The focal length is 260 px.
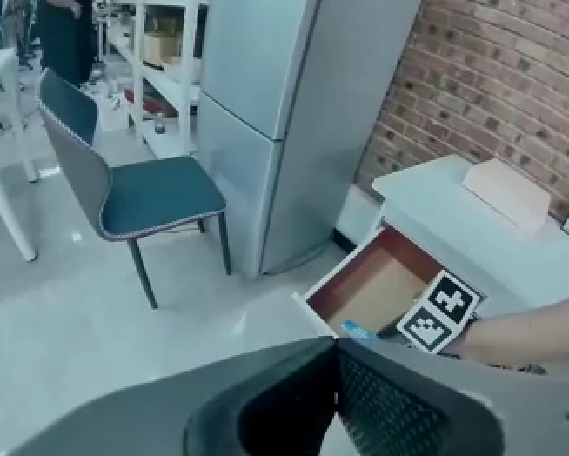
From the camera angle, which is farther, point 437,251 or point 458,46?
point 458,46

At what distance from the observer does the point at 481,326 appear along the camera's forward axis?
26.3 cm

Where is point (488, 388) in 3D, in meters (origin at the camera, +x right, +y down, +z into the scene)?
(0.048, 0.041, 0.048)

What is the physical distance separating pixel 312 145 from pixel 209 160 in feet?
1.498

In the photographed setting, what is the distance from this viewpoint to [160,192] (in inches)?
33.78

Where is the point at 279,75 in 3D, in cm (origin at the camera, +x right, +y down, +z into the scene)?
(-2.3, -38.6, 61.1)

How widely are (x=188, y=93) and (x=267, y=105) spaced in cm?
49.3

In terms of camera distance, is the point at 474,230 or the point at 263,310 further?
the point at 263,310

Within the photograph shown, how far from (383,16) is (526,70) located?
1.675 ft

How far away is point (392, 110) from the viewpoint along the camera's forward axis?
98.5 cm

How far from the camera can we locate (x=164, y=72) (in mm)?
1280

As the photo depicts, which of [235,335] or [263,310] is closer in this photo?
[235,335]

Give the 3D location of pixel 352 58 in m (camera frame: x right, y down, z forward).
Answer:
(0.192, -0.515, 0.684)

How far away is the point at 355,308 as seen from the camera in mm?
627

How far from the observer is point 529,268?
16.54 inches

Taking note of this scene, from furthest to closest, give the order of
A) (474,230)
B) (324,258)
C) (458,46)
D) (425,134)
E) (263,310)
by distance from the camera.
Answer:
(324,258)
(263,310)
(425,134)
(458,46)
(474,230)

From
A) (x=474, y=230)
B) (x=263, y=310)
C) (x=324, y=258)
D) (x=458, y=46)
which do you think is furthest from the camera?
(x=324, y=258)

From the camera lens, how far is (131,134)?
75.47 inches

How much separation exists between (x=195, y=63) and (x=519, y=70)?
1453 millimetres

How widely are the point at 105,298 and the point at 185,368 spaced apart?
433 mm

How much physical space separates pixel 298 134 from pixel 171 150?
3.466 feet

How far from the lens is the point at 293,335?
1.023 metres

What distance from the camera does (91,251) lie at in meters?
1.103
